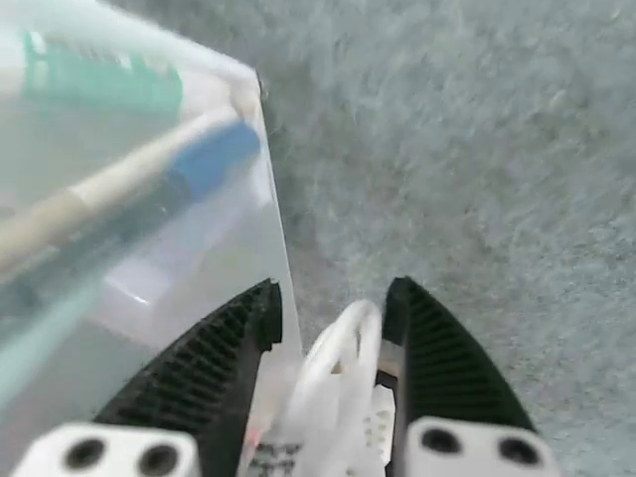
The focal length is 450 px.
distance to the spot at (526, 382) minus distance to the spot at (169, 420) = 7.0 inches
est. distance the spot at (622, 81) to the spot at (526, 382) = 6.5 inches
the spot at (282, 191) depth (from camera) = 8.3 inches
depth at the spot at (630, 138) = 7.6 inches
